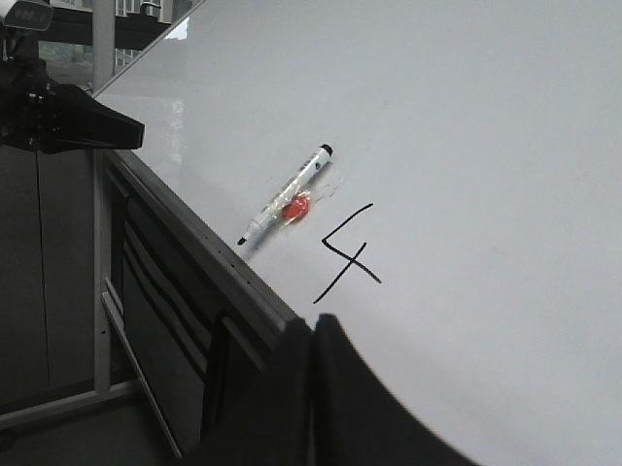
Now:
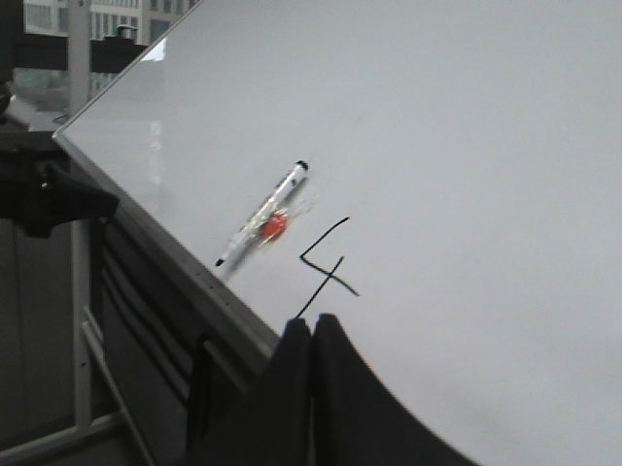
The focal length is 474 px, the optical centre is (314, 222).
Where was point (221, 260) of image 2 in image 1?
[243, 239]
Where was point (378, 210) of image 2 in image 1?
[402, 196]
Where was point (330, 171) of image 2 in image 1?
[354, 155]
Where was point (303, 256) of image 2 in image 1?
[326, 240]
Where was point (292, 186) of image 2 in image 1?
[315, 170]
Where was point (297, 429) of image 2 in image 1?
on the gripper
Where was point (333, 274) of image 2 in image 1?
[356, 259]
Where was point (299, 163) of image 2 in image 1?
[323, 147]
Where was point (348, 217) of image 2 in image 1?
[372, 204]
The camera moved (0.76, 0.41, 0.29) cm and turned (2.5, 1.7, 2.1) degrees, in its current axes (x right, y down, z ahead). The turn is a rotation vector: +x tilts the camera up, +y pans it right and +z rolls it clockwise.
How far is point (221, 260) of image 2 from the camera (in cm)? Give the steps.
In image 1: (243, 239)
Lens distortion: small
Without the rotation = (243, 239) rotated by (-2.5, -1.7, -2.1) degrees = (229, 263)
Shift in x = 229 - 221 = 8 px, too small to triangulate
Estimated depth: about 43.6 cm
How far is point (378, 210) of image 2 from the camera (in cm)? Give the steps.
In image 1: (402, 196)
Lens distortion: small
Without the rotation = (402, 196) rotated by (-2.5, -1.7, -2.1) degrees = (387, 214)
Shift in x = 387 - 378 = 9 px, too small to triangulate
Estimated depth: about 40.9 cm
